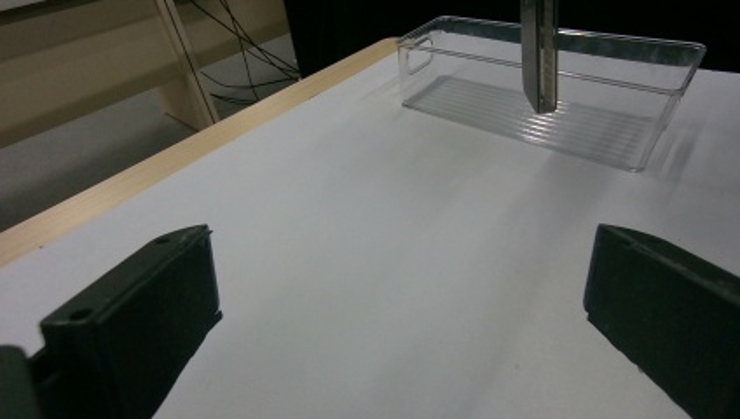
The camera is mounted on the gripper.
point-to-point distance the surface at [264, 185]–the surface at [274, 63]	178.1 centimetres
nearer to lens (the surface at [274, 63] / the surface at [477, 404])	the surface at [477, 404]
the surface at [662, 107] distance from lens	29.4 centimetres
